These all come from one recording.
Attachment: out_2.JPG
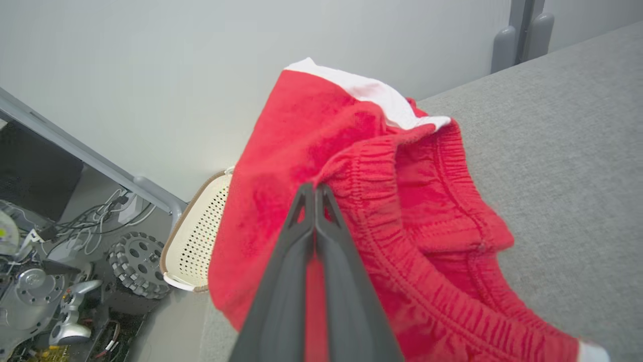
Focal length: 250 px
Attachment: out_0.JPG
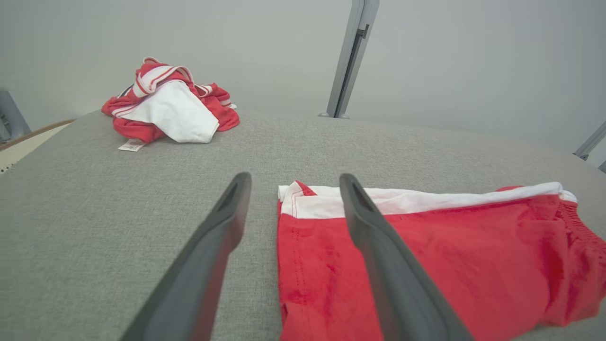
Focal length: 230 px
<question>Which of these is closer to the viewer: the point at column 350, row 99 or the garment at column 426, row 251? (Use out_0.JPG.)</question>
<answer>garment at column 426, row 251</answer>
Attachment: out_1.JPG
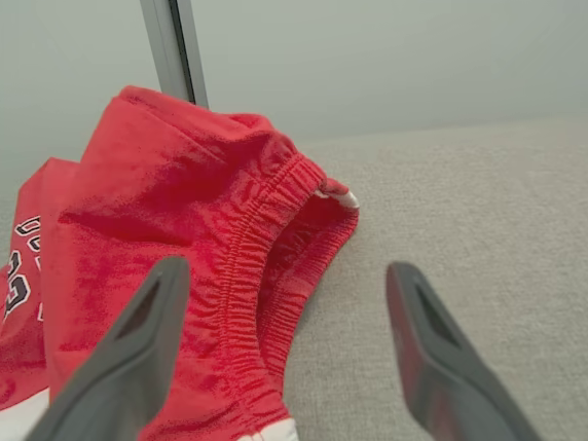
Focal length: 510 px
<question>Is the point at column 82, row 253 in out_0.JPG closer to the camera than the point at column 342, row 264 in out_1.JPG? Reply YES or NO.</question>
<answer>YES</answer>
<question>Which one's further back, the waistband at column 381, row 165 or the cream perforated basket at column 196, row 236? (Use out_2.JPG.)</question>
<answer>cream perforated basket</answer>
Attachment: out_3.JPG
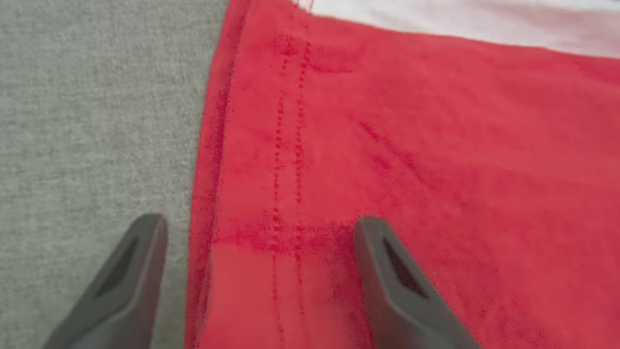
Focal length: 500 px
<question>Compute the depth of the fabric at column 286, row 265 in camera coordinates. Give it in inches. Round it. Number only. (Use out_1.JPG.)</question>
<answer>10</answer>
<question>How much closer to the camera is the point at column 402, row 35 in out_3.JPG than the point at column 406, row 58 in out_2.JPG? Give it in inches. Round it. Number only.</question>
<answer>13</answer>
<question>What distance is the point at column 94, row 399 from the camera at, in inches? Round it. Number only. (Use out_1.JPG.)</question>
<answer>3</answer>
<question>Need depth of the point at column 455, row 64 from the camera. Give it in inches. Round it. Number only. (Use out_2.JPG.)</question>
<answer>20</answer>
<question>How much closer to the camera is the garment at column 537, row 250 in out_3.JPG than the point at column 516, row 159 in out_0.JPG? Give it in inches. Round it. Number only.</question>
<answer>11</answer>
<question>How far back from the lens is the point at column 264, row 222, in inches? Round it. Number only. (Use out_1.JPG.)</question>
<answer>8</answer>
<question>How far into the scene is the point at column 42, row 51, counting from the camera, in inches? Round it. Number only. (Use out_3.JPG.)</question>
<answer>5</answer>
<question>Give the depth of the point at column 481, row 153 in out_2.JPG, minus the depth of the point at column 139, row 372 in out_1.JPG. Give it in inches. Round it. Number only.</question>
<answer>5</answer>
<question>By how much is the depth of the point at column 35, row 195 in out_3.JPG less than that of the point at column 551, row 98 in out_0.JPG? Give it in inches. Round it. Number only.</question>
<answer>25</answer>
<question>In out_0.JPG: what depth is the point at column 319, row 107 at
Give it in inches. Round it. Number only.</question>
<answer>29</answer>
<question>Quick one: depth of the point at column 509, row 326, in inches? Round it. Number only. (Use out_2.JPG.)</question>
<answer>4</answer>
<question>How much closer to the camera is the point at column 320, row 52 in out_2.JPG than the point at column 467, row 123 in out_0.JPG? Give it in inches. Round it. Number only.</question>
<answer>13</answer>
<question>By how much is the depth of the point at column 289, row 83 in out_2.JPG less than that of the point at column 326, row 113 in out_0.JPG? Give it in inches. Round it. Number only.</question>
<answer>22</answer>
